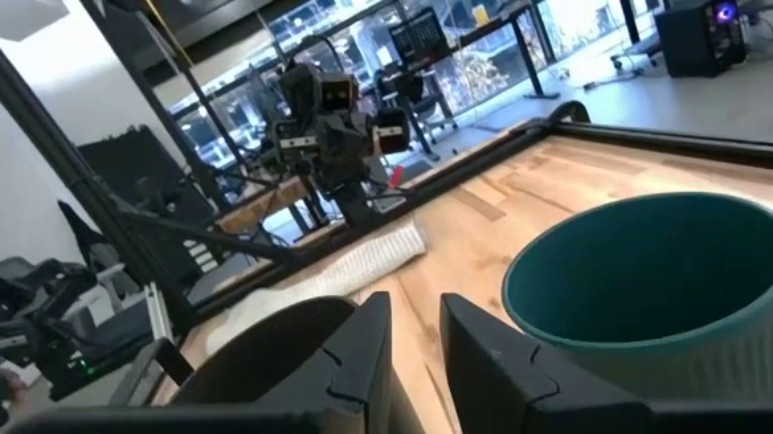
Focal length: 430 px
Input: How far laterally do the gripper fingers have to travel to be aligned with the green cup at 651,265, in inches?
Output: 3.7 in right or so.
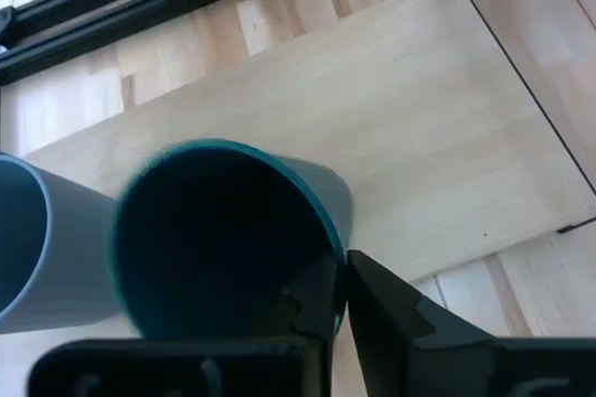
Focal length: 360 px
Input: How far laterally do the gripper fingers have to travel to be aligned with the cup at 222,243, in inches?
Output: 2.0 in left or so.
